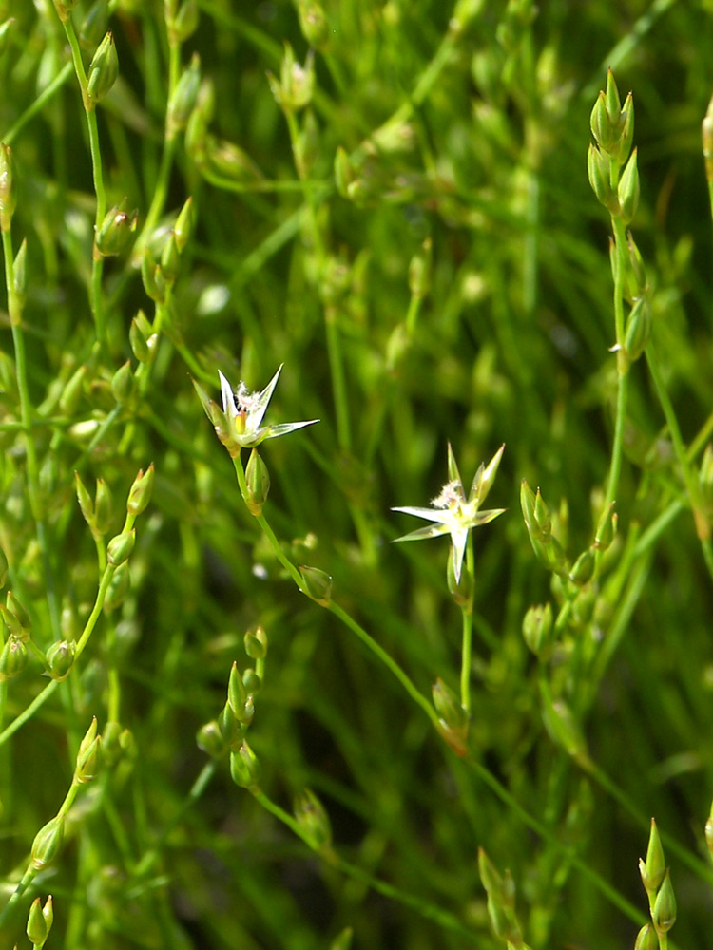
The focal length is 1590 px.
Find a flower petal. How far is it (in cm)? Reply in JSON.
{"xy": [263, 401], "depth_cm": 11.2}
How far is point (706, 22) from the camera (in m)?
0.18
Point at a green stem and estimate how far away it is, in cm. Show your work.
Location: (468, 631)
Endpoints: (466, 711), (470, 532)
Apparent size = sqrt((470 - 466)^2 + (711 - 532)^2) = 179 px
Actual size ≈ 1.3 cm
Distance = focal length * actual size / apparent size = 1590 * 1.3 / 179 = 11.5 cm
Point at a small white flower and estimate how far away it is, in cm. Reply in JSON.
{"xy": [457, 509], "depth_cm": 12.0}
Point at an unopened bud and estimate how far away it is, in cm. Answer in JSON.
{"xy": [102, 70], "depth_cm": 12.0}
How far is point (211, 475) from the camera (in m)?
0.15
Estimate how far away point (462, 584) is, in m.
0.12
